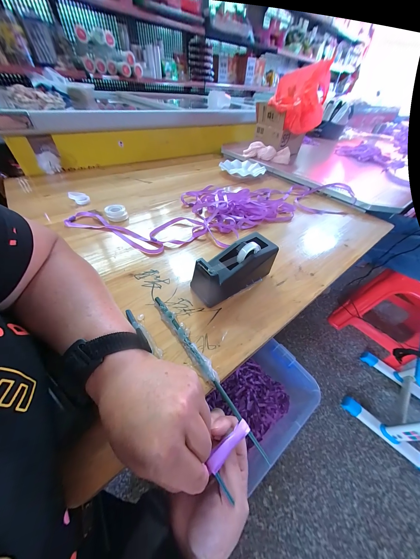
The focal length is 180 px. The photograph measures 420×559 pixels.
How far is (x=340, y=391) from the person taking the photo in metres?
0.880

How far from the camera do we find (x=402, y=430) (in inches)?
27.31

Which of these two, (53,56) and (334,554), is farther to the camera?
(53,56)

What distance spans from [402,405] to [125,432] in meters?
1.277

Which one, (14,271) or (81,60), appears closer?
(14,271)

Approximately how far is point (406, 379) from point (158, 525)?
1227mm

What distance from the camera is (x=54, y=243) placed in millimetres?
247

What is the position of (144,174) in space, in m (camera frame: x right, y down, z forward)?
(-0.241, -0.384, 0.674)

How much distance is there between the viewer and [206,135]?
2.984ft

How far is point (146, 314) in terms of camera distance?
287 millimetres

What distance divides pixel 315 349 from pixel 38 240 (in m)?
1.205

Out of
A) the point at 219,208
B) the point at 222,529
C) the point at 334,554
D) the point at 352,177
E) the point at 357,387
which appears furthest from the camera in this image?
the point at 352,177

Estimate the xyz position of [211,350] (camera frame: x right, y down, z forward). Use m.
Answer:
(0.002, 0.100, 0.256)

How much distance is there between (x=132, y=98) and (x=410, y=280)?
177.9cm

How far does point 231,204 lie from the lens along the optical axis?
0.499 meters

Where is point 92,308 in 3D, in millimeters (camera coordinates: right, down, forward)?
(-134, 33, 208)

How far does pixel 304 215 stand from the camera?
54.0 centimetres

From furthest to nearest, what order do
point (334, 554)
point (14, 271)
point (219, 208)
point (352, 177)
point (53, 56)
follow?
point (53, 56) > point (352, 177) > point (334, 554) > point (219, 208) > point (14, 271)

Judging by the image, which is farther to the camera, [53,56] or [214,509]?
[53,56]

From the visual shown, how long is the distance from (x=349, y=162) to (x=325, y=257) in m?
1.027

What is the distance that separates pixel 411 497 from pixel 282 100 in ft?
5.223

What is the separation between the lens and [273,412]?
696mm

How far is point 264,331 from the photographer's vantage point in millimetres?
282
